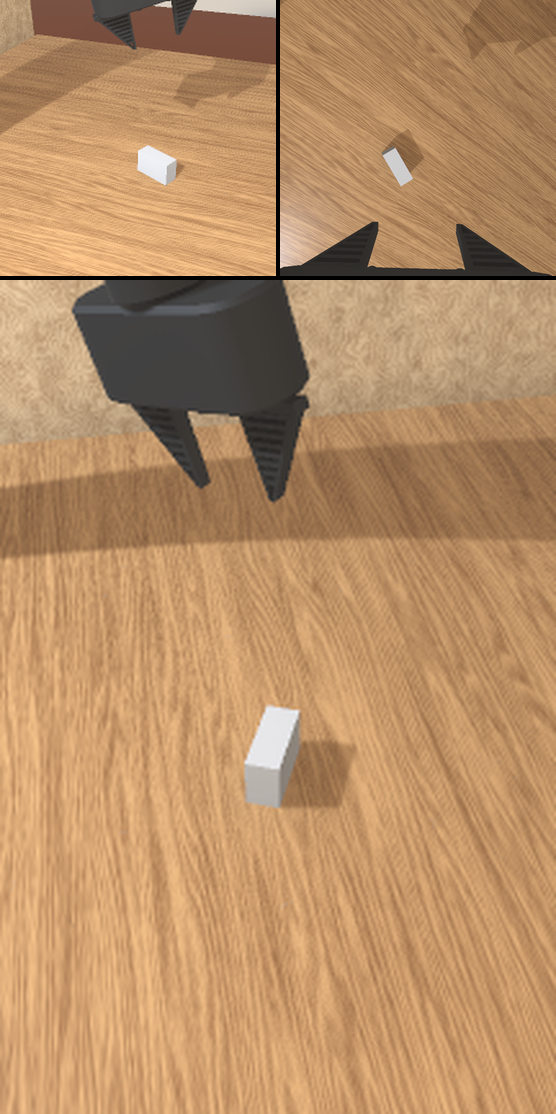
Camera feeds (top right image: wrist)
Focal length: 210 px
| jaw tips to the block at pixel (x=397, y=166) forward along the approach axis (inches) | 6.5 |
| the block at pixel (x=397, y=166) horizontal offset from tool tip (inches; use signs: + is right) | -1.2 |
